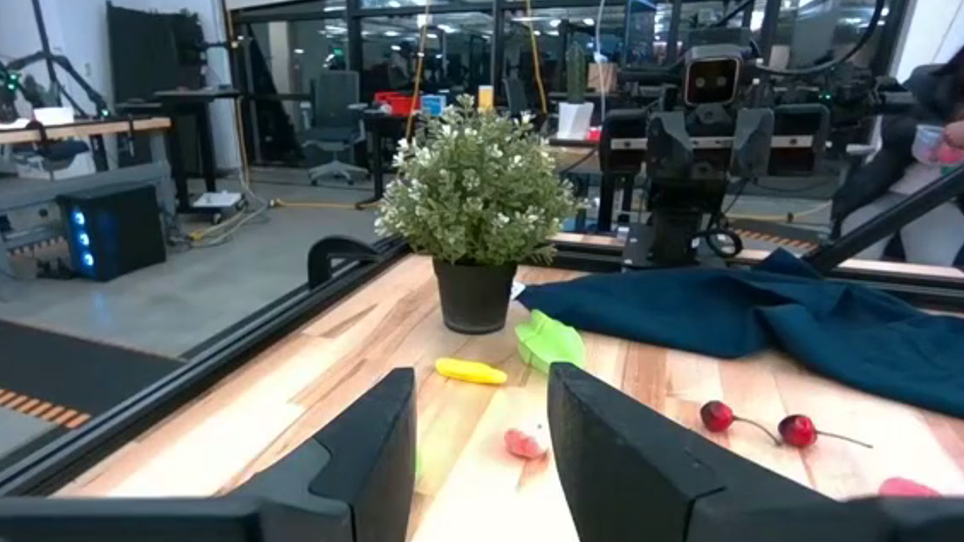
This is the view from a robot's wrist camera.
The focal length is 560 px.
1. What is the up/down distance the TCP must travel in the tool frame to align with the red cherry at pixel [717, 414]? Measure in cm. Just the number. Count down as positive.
16.6
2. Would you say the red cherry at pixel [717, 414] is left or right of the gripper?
right
